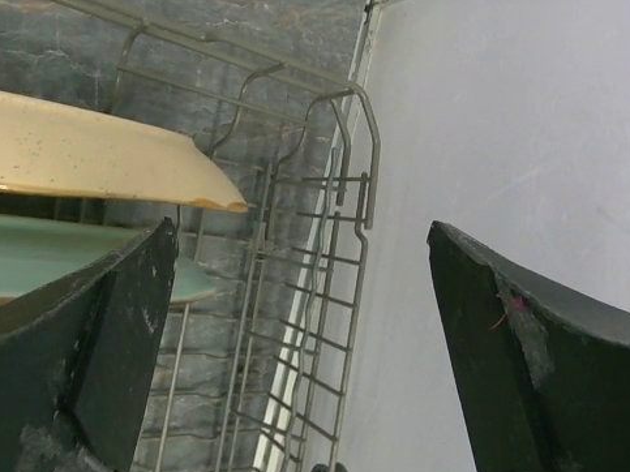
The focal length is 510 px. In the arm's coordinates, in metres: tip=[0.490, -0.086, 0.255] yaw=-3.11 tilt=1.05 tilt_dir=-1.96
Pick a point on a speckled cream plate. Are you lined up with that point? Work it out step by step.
Speckled cream plate: at (37, 159)
Spot straight below the gripper: (98, 212)
Gap right in the image ≈ -0.064 m
Gap up in the image ≈ 0.023 m
Image right, in the arm's axes = (cos(yaw), sin(yaw)) = (cos(-3.11), sin(-3.11)) = (-1.000, -0.032)
Image up, in the arm's axes = (-sin(yaw), cos(yaw)) = (0.032, -1.000)
Move = gap right × image right + gap up × image up = -0.064 × (-1.000, -0.032) + 0.023 × (0.032, -1.000) = (0.065, -0.021) m
Goal = tip + move = (0.490, -0.086) + (0.065, -0.021) = (0.555, -0.107) m
Length of the move = √(0.065² + (-0.021)²) = 0.068 m
Lined up (within 0.02 m)? 0.068 ≥ 0.02, so no
